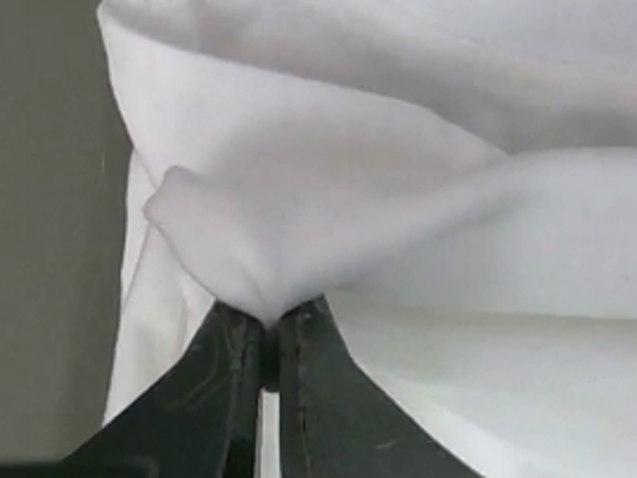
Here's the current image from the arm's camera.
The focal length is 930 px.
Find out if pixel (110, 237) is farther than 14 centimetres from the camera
yes
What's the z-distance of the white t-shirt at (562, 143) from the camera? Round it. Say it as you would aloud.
nineteen centimetres
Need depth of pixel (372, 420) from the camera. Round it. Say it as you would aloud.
nine centimetres
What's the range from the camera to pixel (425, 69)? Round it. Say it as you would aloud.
nineteen centimetres
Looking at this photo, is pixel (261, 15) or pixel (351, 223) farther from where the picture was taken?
pixel (261, 15)
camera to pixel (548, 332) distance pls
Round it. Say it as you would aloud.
eighteen centimetres
